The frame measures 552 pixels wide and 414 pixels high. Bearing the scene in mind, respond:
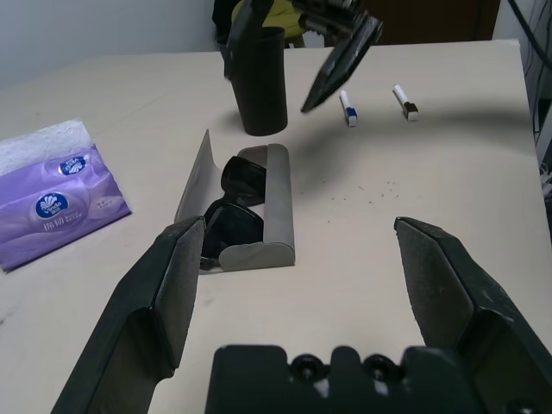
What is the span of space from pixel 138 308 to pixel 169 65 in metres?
0.89

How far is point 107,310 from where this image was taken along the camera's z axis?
0.257 ft

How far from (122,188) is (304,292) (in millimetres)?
263

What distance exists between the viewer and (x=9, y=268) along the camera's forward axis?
0.987 ft

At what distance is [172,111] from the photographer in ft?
1.87

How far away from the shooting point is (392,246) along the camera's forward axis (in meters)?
0.26

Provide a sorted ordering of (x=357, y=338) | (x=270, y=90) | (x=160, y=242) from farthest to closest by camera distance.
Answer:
(x=270, y=90), (x=357, y=338), (x=160, y=242)

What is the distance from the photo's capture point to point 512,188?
0.28m

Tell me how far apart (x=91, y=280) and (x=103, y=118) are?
0.42 metres

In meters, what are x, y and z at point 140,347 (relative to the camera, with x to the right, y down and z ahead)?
(-0.032, 0.033, 0.081)

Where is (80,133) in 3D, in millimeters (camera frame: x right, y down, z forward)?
(-192, -75, 331)

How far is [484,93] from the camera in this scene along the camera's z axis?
437mm

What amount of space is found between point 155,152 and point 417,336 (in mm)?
384

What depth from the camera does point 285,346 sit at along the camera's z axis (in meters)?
0.20

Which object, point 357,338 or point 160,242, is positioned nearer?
point 160,242

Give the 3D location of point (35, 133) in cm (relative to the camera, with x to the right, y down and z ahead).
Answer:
(-22.3, -7.0, 31.2)

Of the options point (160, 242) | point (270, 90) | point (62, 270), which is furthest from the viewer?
point (270, 90)

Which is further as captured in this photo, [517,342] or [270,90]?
[270,90]

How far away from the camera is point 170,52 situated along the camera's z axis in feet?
6.75

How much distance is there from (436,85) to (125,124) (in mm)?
486

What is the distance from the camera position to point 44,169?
306 mm

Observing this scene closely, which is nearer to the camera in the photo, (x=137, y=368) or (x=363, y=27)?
(x=137, y=368)
